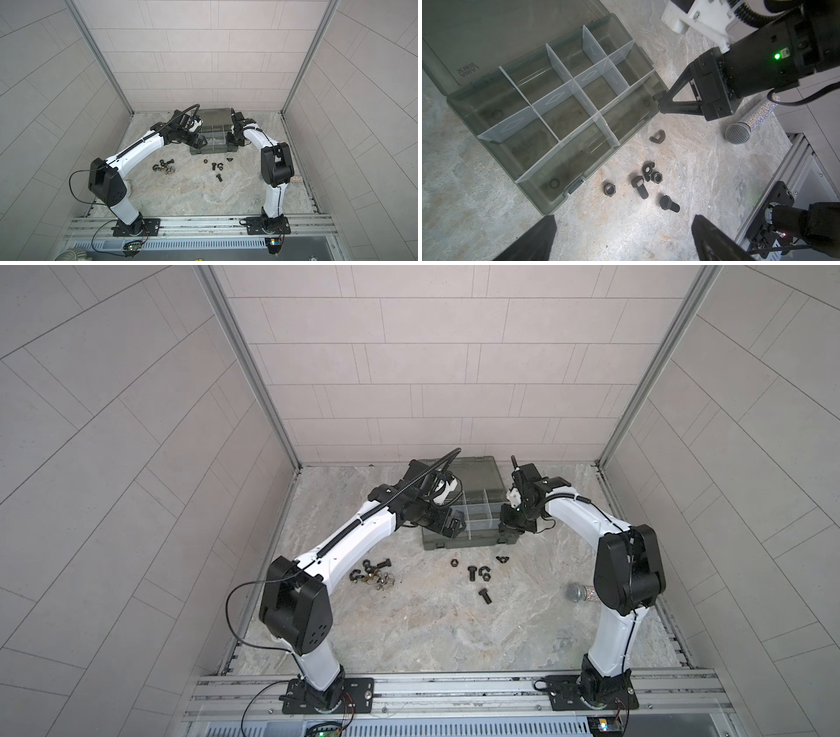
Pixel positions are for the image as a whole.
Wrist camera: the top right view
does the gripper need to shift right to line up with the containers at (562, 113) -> no
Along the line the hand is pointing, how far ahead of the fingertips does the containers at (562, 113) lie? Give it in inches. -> 8.0 in
